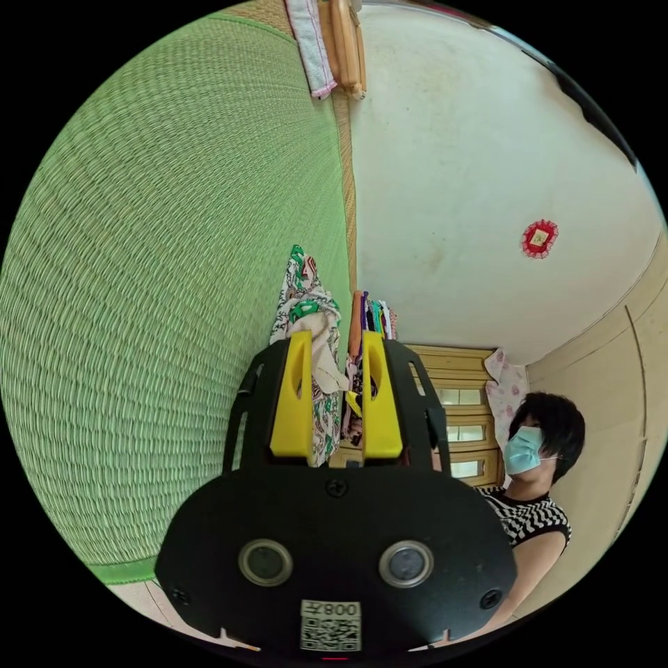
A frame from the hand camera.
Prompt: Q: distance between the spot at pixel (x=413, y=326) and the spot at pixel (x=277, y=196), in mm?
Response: 2225 millimeters

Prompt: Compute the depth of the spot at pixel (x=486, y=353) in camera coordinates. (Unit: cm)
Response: 232.7 centimeters

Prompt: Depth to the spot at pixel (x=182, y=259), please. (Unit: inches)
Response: 4.3 inches

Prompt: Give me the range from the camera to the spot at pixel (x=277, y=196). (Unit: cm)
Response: 22.4 centimeters

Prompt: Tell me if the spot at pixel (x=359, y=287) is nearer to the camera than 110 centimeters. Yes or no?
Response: no

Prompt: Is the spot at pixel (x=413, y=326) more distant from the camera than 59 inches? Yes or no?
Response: yes

